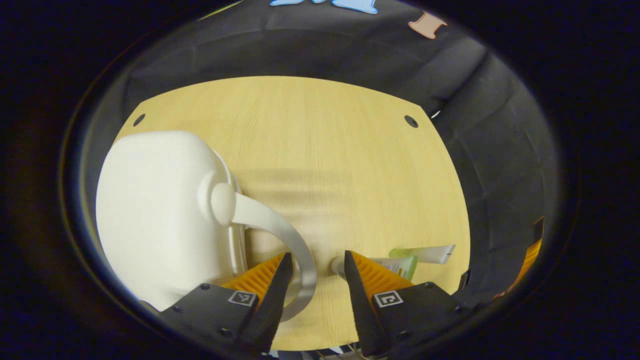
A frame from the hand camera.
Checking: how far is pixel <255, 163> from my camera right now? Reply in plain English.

Around 27.4 centimeters.

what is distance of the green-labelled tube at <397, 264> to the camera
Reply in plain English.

Maybe 10.9 centimeters.

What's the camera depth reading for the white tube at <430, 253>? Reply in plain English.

Somewhere near 15.8 centimeters.

